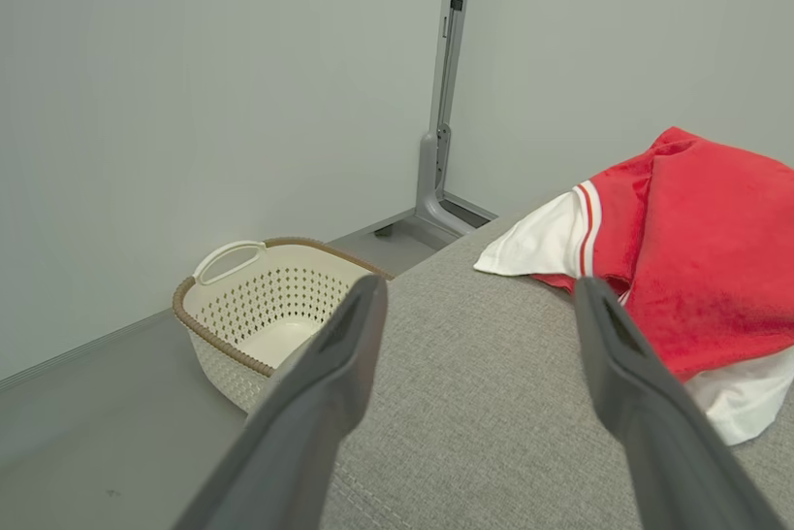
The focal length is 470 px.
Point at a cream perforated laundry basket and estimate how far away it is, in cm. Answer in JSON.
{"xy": [253, 309], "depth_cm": 72.7}
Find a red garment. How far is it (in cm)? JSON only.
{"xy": [726, 246], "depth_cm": 26.6}
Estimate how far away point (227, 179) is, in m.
0.65
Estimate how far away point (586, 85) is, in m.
0.85
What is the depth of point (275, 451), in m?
0.07
